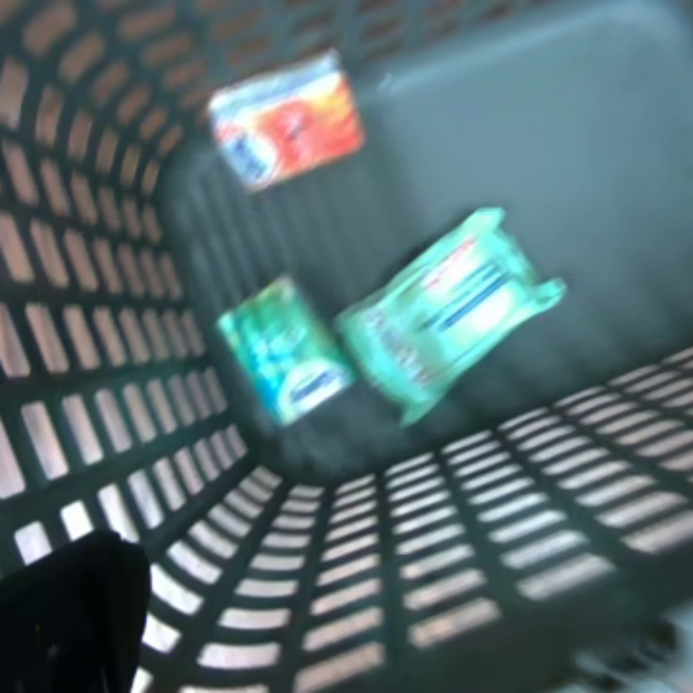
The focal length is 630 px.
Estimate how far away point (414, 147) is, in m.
0.391
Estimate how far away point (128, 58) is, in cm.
28.2
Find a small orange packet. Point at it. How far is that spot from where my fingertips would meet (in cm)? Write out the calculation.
Where the fingertips would meet: pixel (418, 569), depth ≈ 9.5 cm
Small orange packet: pixel (287, 124), depth ≈ 34.2 cm
Forward = object depth - fingertip depth = 34.2 - 9.5 = 24.7 cm
Right of the fingertips ≈ -7.4 cm
Down from the fingertips ≈ -15.7 cm
Straight-line distance = √(forward² + right² + down²) = √(24.7² + (-7.4)² + (-15.7)²) = 30.2 cm
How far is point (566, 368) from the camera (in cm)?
39.7
